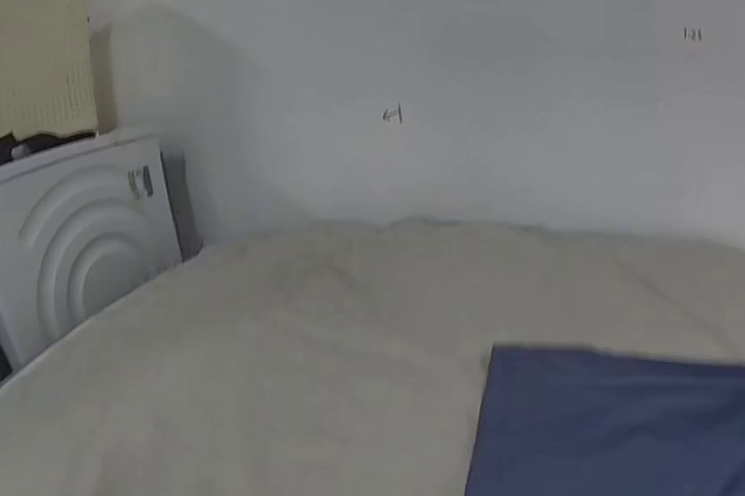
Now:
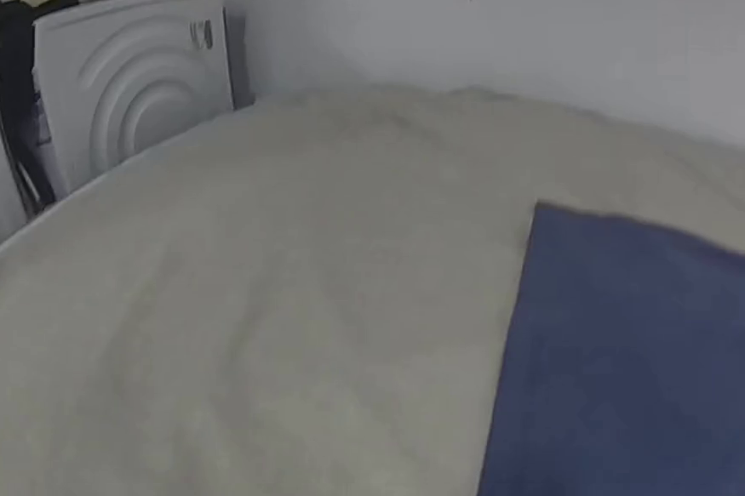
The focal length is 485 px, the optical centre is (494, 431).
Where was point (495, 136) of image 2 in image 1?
[436, 280]
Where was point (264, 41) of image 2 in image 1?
[205, 182]
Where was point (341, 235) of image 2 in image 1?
[275, 448]
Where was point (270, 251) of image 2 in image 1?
[204, 473]
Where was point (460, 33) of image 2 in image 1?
[394, 159]
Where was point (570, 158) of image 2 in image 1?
[515, 298]
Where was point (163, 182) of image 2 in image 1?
[103, 367]
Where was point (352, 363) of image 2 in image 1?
out of view
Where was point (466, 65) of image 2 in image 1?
[404, 191]
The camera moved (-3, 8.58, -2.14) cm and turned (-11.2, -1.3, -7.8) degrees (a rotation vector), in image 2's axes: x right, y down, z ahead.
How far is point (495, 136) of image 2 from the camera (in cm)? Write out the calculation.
In image 1: (436, 280)
Lens distortion: too large to triangulate
Estimated depth ~ 61.1 cm
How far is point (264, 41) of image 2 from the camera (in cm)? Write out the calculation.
In image 1: (205, 182)
Lens distortion: too large to triangulate
Estimated depth ~ 93.0 cm
